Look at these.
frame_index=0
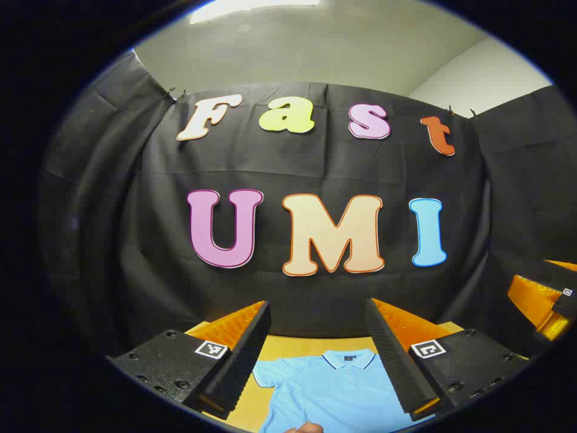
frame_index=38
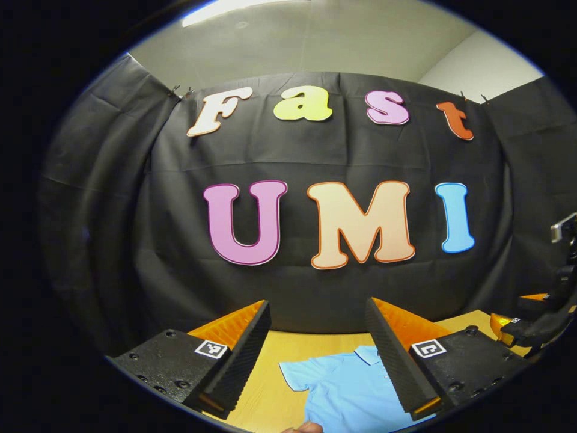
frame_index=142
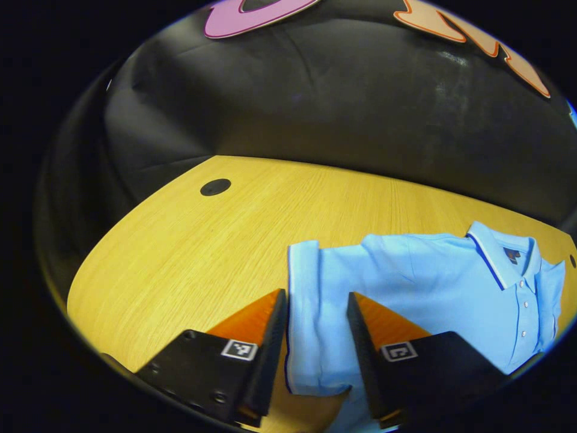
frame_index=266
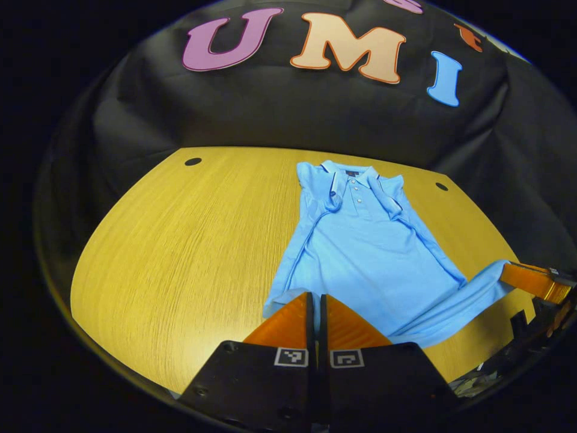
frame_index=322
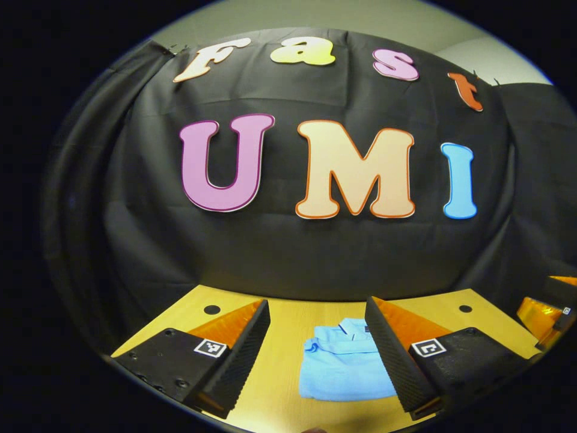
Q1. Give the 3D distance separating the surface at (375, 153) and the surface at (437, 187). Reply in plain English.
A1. A string stretched from the surface at (375, 153) to the surface at (437, 187) would measure 22.3 centimeters.

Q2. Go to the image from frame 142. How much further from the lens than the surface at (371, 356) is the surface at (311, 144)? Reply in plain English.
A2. The camera's distance to the surface at (311, 144) is greater than its distance to the surface at (371, 356) by 23.8 centimeters.

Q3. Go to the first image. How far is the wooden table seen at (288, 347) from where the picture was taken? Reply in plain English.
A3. The wooden table seen at (288, 347) is at a depth of 51.1 centimeters.

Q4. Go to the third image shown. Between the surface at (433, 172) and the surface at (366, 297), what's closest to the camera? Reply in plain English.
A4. Between the surface at (433, 172) and the surface at (366, 297), the one more in the foreground is the surface at (366, 297).

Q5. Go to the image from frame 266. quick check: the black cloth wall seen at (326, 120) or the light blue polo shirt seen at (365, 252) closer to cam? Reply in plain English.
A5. Depth-wise, of the black cloth wall seen at (326, 120) and the light blue polo shirt seen at (365, 252), the nearer is the light blue polo shirt.

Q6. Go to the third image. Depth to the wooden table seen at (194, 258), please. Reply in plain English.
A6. The range from the camera to the wooden table seen at (194, 258) is 17.8 centimeters.

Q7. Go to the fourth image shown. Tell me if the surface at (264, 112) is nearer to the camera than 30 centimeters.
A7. no

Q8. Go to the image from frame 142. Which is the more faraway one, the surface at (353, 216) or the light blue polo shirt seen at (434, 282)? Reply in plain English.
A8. For the surface at (353, 216) versus the light blue polo shirt seen at (434, 282), the deeper object is the surface at (353, 216).

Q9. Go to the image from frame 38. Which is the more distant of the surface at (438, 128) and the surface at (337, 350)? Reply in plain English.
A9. Out of the surface at (438, 128) and the surface at (337, 350), the one further from the camera is the surface at (438, 128).

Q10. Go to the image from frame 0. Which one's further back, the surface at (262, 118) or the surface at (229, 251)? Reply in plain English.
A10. Of the pair the surface at (262, 118) and the surface at (229, 251), the one farther out is the surface at (262, 118).

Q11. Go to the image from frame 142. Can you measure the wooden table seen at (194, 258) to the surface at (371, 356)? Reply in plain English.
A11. The distance from the wooden table seen at (194, 258) to the surface at (371, 356) is 18.0 centimeters.

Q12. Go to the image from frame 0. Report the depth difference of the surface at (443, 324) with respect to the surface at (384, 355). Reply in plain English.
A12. The camera's distance to the surface at (443, 324) is greater than its distance to the surface at (384, 355) by 39.3 centimeters.

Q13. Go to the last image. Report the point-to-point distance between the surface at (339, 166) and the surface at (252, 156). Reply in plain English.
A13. The 3D distance between the surface at (339, 166) and the surface at (252, 156) comes to 22.9 centimeters.

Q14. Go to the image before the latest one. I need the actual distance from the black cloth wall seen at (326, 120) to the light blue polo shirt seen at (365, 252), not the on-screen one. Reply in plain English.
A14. The segment joining the black cloth wall seen at (326, 120) and the light blue polo shirt seen at (365, 252) has a length of 46.6 centimeters.

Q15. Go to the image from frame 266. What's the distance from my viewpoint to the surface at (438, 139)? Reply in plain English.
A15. The range from the camera to the surface at (438, 139) is 49.2 centimeters.

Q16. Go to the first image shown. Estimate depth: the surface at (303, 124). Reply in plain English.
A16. The distance from the camera to the surface at (303, 124) comes out to 71.3 centimeters.

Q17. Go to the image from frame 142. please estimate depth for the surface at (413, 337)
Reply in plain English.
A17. The photo places the surface at (413, 337) at a depth of 6.3 centimeters.

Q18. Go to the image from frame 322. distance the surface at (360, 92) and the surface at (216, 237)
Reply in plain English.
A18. In the real scene, the surface at (360, 92) and the surface at (216, 237) are separated by 66.6 centimeters, point to point.

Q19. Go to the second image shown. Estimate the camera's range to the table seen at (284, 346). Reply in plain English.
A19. The table seen at (284, 346) sits 49.7 centimeters from the camera.

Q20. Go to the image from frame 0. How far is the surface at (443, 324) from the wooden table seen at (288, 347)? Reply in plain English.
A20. In the real scene, the surface at (443, 324) and the wooden table seen at (288, 347) are separated by 63.1 centimeters, point to point.

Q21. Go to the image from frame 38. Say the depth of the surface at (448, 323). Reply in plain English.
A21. The photo places the surface at (448, 323) at a depth of 40.8 centimeters.

